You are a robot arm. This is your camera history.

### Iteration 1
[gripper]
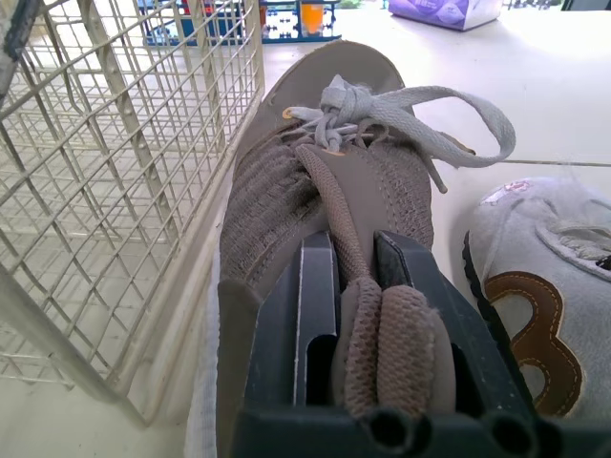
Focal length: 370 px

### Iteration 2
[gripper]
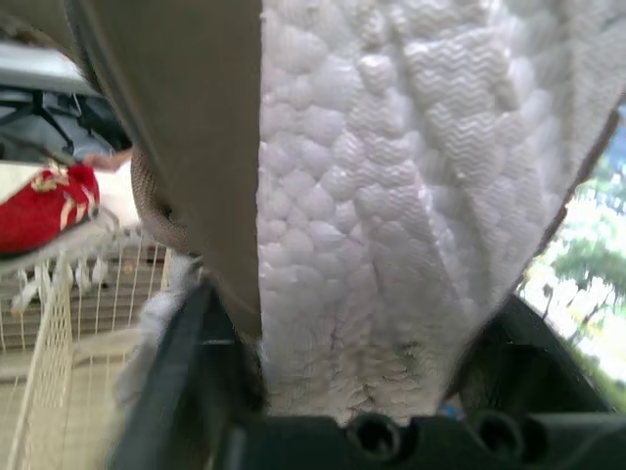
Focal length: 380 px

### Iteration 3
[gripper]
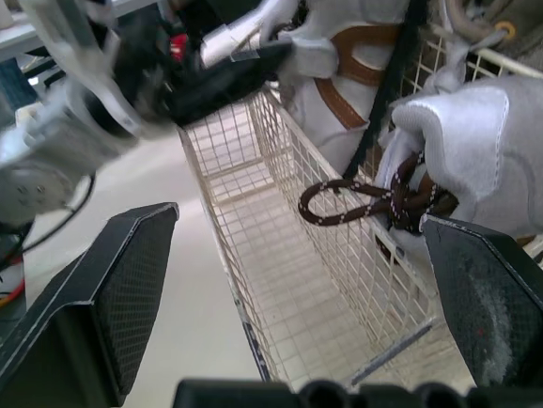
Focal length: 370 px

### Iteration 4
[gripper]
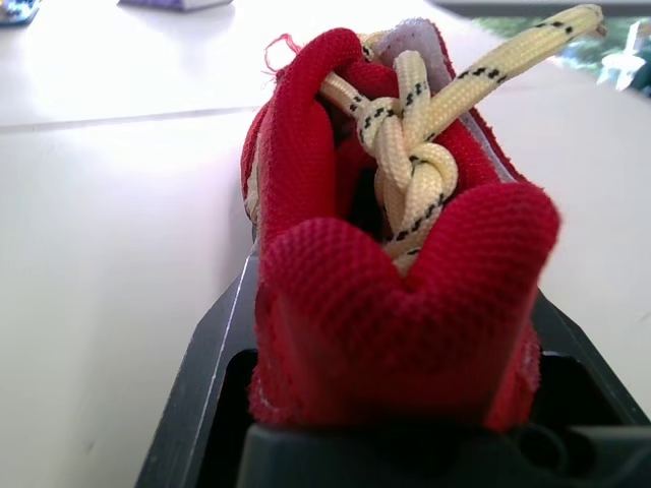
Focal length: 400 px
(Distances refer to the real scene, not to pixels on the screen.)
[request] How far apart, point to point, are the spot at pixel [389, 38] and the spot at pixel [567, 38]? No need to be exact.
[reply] 3 cm
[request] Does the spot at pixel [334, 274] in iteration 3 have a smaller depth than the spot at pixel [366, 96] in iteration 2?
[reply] no
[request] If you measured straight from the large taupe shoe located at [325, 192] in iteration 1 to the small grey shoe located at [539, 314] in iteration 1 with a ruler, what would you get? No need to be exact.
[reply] 10 cm
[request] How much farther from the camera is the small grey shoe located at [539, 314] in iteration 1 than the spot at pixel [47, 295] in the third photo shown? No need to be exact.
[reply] 8 cm
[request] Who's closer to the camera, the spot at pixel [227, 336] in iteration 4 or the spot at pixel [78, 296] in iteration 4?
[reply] the spot at pixel [227, 336] in iteration 4
